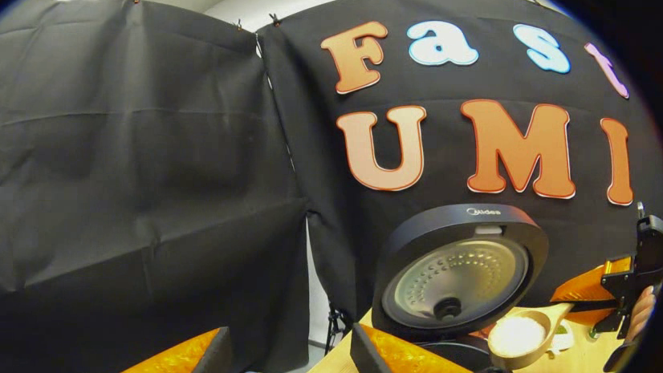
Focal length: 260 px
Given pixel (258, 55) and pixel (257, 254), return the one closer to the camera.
Pixel (257, 254)
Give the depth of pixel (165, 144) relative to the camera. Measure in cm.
58.4 cm
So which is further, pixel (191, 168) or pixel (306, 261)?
Pixel (306, 261)
